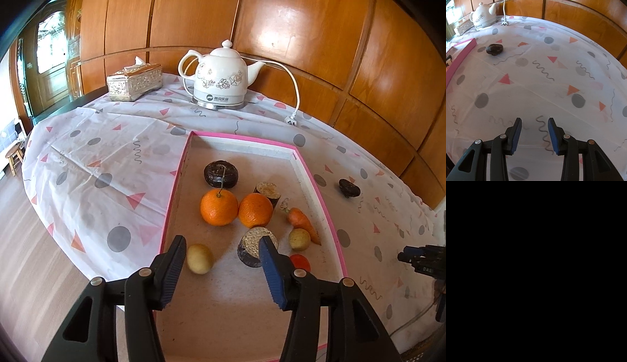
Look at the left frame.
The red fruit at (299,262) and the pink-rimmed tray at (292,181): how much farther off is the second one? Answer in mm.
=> about 110 millimetres
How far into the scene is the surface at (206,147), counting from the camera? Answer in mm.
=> about 281 millimetres
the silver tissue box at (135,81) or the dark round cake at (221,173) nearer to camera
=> the dark round cake
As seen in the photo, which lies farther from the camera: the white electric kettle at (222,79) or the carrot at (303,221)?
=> the white electric kettle
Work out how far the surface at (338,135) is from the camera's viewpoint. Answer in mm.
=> about 431 millimetres
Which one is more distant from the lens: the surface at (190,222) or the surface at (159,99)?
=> the surface at (159,99)
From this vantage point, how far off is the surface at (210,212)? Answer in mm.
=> about 169 millimetres
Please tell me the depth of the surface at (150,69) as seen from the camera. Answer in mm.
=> about 408 millimetres
